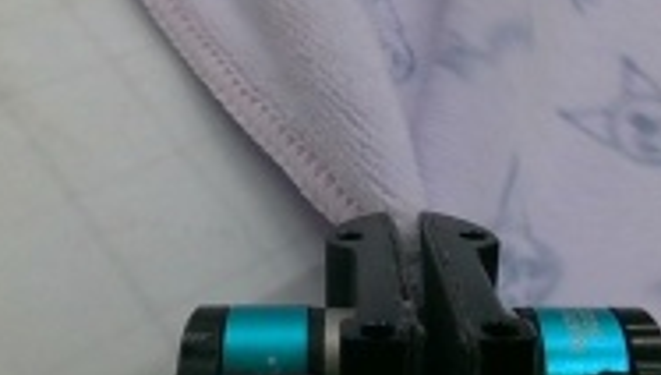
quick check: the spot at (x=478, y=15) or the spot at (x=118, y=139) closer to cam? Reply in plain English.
Weighing the spot at (x=478, y=15) against the spot at (x=118, y=139) for camera distance, the nearer is the spot at (x=118, y=139).
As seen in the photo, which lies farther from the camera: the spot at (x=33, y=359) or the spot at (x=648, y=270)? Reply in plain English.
Of the spot at (x=33, y=359) and the spot at (x=648, y=270), the camera is farther from the spot at (x=648, y=270).
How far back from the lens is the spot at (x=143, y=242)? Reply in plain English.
From where the picture was taken, the spot at (x=143, y=242) is about 11.9cm away.
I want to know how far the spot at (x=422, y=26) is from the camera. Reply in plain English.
From the viewpoint of this photo, the spot at (x=422, y=26) is 15.2cm away.
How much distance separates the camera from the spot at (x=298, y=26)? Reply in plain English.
Measured from the camera, the spot at (x=298, y=26) is 13.2cm away.
